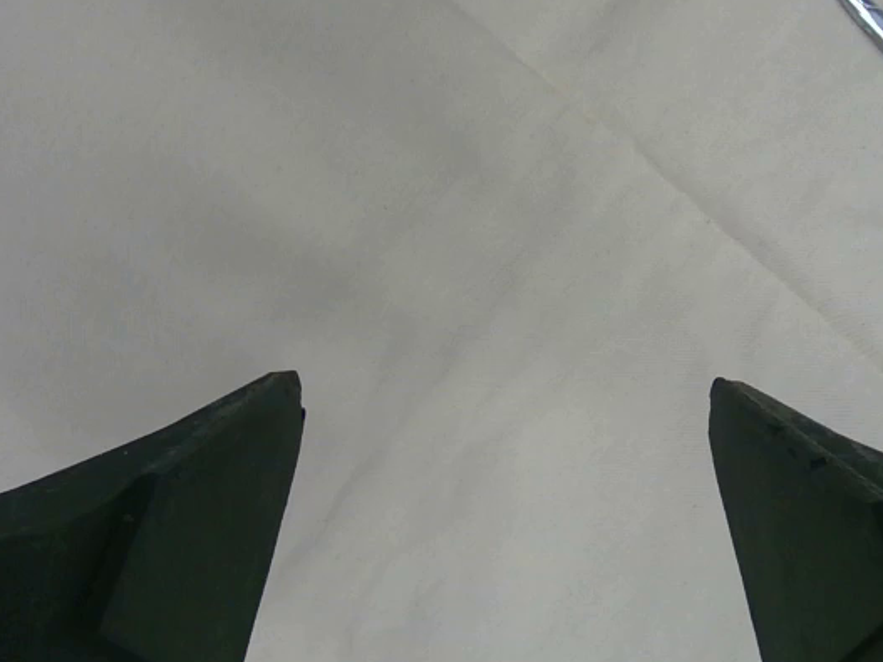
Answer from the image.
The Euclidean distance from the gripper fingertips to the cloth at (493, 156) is 117 mm.
